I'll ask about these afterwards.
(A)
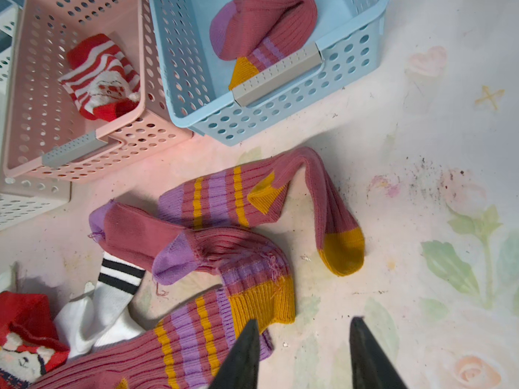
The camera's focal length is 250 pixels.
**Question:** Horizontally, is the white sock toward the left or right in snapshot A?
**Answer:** left

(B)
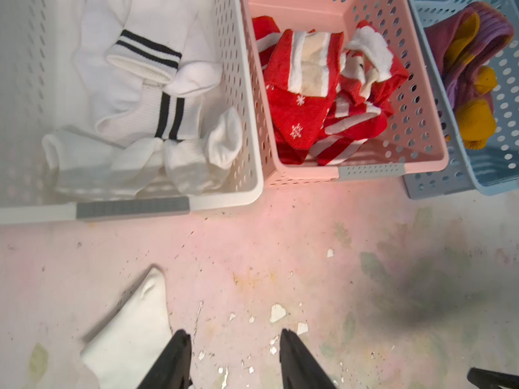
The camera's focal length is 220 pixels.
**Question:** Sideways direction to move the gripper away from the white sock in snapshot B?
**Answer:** right

